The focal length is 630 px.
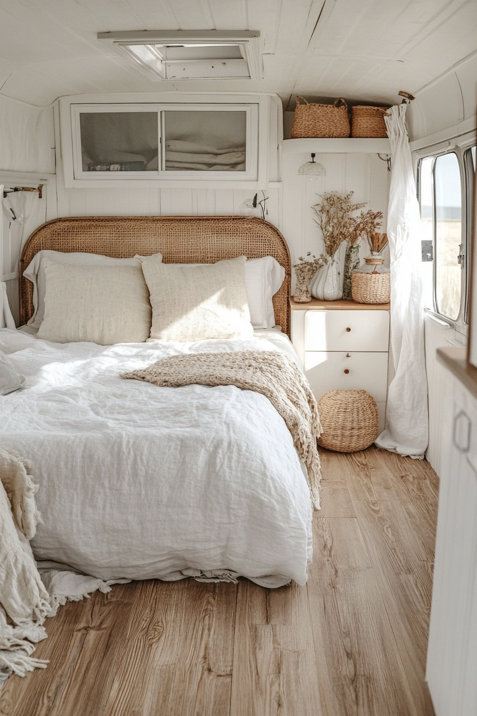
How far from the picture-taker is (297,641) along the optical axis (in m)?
1.95

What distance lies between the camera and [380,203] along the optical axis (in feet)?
13.3

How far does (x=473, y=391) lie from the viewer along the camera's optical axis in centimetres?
112

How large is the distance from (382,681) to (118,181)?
3.22 metres

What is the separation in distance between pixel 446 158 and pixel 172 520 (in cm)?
231

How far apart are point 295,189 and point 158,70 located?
1.28 meters

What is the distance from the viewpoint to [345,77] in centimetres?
321

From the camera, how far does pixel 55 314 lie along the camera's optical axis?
3.61 meters

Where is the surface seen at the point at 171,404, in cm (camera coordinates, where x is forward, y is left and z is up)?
(247, 26, -18)

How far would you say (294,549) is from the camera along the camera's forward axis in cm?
212

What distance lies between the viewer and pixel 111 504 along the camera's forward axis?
2098 millimetres

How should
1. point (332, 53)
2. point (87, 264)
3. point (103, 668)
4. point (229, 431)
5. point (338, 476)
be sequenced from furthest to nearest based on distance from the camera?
point (87, 264) > point (338, 476) > point (332, 53) > point (229, 431) > point (103, 668)

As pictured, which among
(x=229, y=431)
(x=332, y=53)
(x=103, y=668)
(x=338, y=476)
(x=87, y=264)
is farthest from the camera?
(x=87, y=264)

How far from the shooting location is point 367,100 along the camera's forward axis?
372cm

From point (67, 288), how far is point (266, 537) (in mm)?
2138

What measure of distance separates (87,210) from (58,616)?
9.18 ft

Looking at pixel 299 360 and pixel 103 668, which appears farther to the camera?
pixel 299 360

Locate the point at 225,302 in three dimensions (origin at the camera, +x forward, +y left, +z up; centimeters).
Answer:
(365, 8, 32)

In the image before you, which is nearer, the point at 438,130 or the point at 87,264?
the point at 438,130

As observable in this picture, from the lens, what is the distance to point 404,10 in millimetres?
2086

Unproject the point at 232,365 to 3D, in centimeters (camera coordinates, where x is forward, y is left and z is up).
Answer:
(286, 3, -4)

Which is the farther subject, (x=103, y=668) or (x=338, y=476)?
(x=338, y=476)

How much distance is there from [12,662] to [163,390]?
1154 mm
